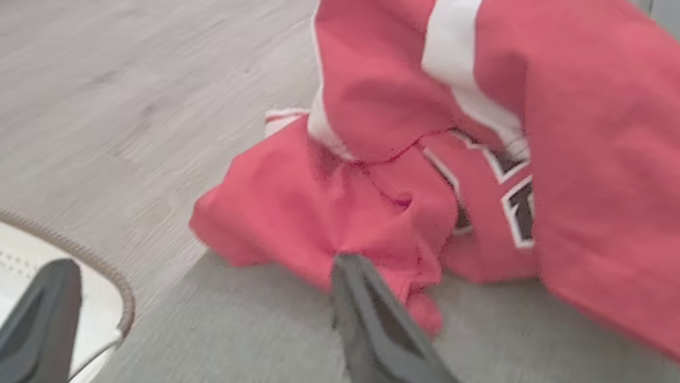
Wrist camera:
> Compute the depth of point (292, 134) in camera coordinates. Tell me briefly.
Point (292, 134) has a depth from the camera of 30.9 centimeters.
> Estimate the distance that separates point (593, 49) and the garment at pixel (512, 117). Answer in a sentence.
The segment joining point (593, 49) and the garment at pixel (512, 117) has a length of 3.7 centimeters.
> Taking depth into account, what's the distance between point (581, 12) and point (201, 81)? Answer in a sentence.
Taking depth into account, point (581, 12) and point (201, 81) are 106.2 centimeters apart.
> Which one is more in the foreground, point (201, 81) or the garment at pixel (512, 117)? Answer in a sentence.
Out of point (201, 81) and the garment at pixel (512, 117), closest to the camera is the garment at pixel (512, 117).
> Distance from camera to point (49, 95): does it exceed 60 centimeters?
yes
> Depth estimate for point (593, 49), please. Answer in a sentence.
From where the picture was taken, point (593, 49) is about 24.9 centimeters away.
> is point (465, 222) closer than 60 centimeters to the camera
yes
